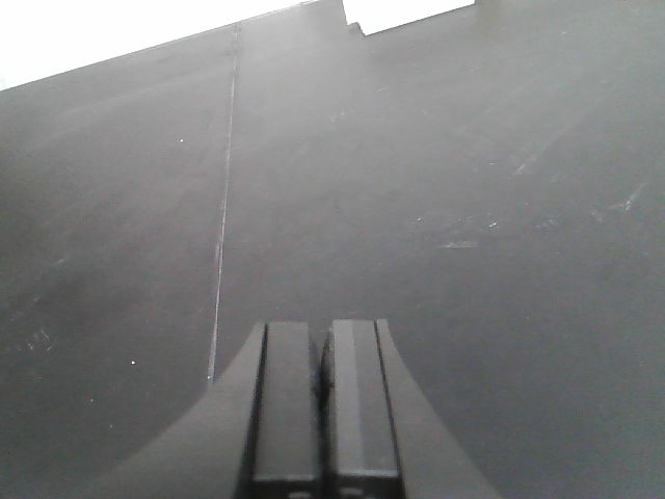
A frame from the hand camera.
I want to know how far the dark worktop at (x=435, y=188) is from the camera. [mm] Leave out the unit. 340
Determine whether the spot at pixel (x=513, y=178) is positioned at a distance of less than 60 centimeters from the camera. Yes.
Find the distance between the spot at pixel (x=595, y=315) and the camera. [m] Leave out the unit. 0.238
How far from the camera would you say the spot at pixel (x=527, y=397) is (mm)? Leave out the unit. 218
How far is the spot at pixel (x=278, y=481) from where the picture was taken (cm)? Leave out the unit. 7.2
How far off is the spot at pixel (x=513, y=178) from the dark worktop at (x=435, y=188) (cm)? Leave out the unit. 4.8
